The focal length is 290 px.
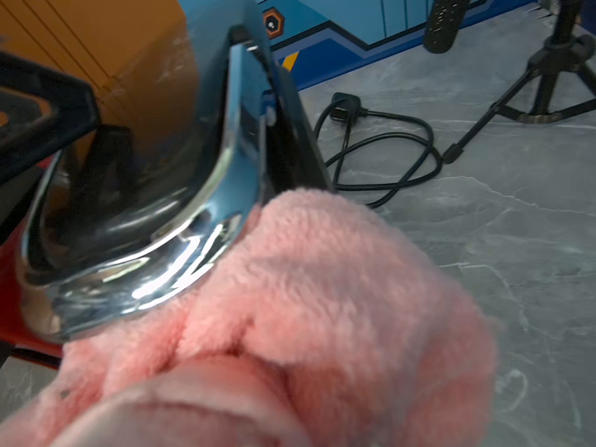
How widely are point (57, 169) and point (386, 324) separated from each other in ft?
0.452

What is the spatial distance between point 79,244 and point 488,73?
52.0 cm

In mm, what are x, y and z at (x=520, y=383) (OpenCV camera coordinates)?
(166, 112, 215)

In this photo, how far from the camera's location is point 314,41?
55.5 centimetres

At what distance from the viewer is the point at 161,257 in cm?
7.6

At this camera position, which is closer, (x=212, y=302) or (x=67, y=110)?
(x=212, y=302)

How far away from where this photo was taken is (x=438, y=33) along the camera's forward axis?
365 millimetres

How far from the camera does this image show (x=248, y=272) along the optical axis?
0.204ft

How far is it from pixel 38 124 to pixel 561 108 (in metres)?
0.477

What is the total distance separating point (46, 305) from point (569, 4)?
386 mm

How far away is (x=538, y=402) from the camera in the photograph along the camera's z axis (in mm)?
206

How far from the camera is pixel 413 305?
5.8 cm

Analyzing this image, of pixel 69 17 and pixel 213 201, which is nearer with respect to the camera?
pixel 213 201

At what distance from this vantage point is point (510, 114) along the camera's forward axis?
322mm

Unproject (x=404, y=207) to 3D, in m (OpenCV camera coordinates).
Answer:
(0.124, -0.017, 0.340)

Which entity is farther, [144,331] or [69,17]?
[69,17]

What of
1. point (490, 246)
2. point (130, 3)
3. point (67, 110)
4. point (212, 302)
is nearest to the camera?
point (212, 302)

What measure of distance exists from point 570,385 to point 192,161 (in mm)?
284

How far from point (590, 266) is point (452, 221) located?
0.110 meters

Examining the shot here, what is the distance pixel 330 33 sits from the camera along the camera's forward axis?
1.791 ft

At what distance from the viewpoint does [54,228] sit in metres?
0.100

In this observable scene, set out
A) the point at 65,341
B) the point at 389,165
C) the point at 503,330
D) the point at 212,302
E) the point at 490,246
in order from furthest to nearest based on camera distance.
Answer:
the point at 389,165 > the point at 490,246 > the point at 503,330 > the point at 65,341 > the point at 212,302

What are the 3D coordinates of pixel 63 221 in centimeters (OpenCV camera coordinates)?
(-8.1, 0.0, 10.0)
